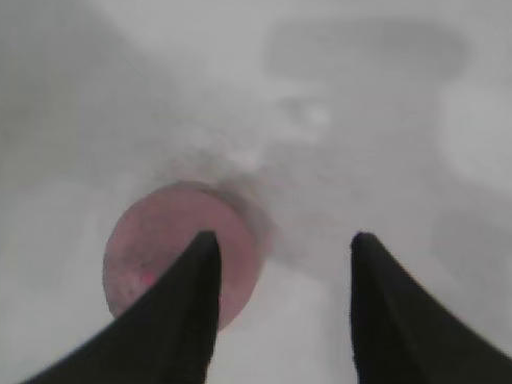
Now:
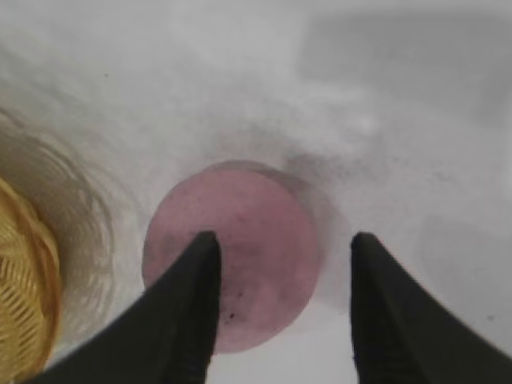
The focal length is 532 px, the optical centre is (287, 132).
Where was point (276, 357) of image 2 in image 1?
[219, 353]
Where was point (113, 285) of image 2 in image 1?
[69, 294]
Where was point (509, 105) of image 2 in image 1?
[413, 131]
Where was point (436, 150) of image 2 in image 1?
[355, 169]
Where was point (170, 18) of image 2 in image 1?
[121, 51]
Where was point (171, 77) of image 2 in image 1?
[122, 104]
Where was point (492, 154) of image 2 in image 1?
[401, 172]
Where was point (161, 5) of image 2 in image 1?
[113, 39]
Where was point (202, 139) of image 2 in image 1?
[151, 160]
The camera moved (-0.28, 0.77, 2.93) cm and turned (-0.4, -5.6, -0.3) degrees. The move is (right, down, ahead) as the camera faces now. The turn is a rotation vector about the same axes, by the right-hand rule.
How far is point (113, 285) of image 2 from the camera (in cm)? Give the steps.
Same point in image 1: (69, 294)
Lens distortion: small
Corrected for the turn = (69, 294) rotated by (0.4, 5.6, 0.3) degrees = (127, 284)
Disparity in x = 127 - 113 = 14 px
Pixels from centre = 127 - 287 = -160 px
Depth = (focal length × move right - pixels from centre × move ahead) / disparity = (532 × (-0.28) - (-160) × 2.93) / 14 = (-148.96 - (-468.8)) / 14 = 319.84 / 14 = 22.8 cm
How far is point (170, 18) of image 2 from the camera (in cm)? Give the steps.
Same point in image 1: (121, 51)
Lens distortion: small
Corrected for the turn = (121, 51) rotated by (0.4, 5.6, 0.3) degrees = (177, 49)
Disparity in y = 49 - 18 = 31 px
Pixels from centre = 49 - 132 = -83 px
Depth = (focal length × move down - pixels from centre × move ahead) / disparity = (532 × 0.77 - (-83) × 2.93) / 31 = (409.64 - (-243.19)) / 31 = 652.83 / 31 = 21.1 cm
